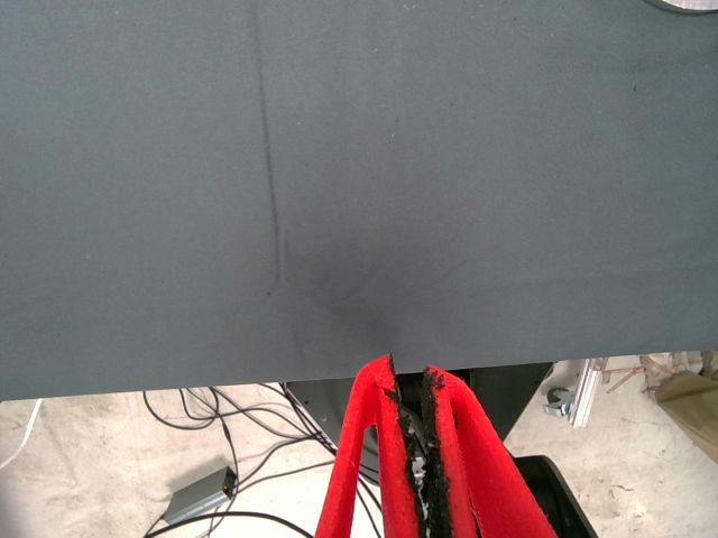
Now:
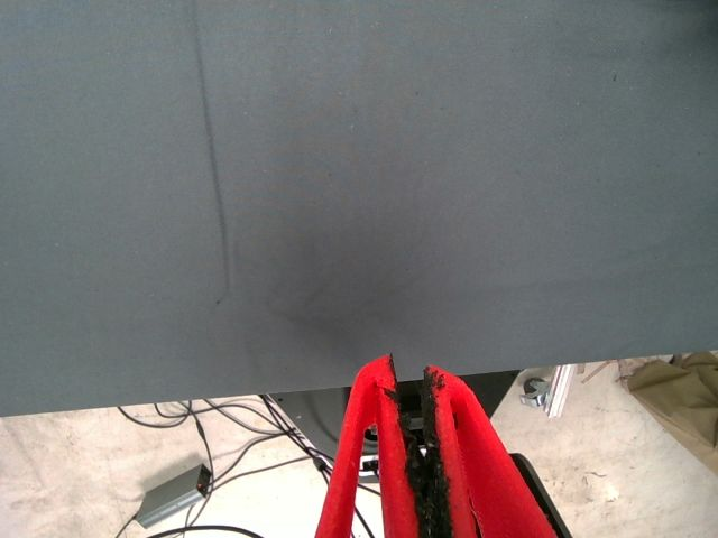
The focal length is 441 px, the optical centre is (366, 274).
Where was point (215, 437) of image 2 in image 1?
[241, 440]
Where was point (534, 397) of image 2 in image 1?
[558, 407]
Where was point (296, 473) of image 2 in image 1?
[319, 478]
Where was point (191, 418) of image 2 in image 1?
[218, 421]
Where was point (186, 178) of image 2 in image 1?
[245, 182]
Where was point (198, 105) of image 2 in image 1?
[258, 117]
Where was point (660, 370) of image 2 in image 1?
[689, 382]
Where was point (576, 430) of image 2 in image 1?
[601, 442]
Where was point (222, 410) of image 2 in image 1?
[248, 414]
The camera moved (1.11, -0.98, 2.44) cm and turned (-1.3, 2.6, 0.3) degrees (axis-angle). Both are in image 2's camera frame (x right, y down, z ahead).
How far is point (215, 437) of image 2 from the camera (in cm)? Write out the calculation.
Same point in image 1: (241, 440)
Lens distortion: small
Without the rotation = (241, 440) rotated by (1.3, -2.6, -0.3) degrees = (221, 432)
Shift in x = 221 - 215 = 6 px, too small to triangulate
Estimated depth ≈ 138.2 cm
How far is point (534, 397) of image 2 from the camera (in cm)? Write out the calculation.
Same point in image 1: (558, 407)
Lens distortion: small
Without the rotation = (558, 407) rotated by (1.3, -2.6, -0.3) degrees = (534, 393)
Shift in y = 393 - 397 = -4 px, too small to triangulate
Estimated depth ≈ 144.7 cm
